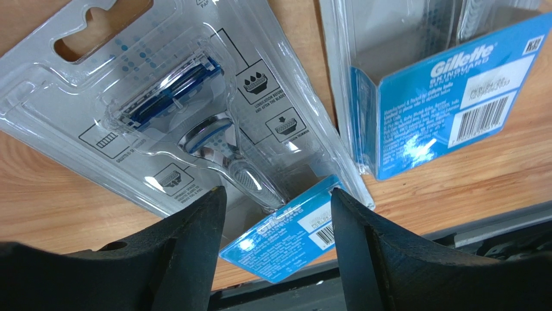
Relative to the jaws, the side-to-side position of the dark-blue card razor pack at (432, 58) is 6.1 cm right.
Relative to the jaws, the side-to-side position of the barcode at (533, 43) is 11.0 cm right.
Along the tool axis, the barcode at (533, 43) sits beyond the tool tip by 3.4 cm.
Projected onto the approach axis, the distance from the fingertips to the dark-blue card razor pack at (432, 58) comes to 2.1 cm.
